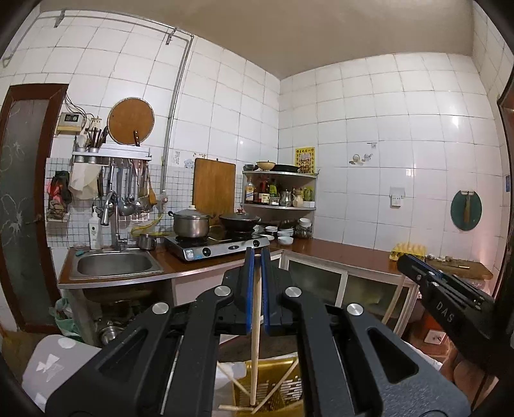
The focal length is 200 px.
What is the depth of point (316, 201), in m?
2.001
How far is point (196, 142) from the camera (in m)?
1.587
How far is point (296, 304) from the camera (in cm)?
7.0
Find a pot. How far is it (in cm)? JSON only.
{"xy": [190, 222], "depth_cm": 118.9}
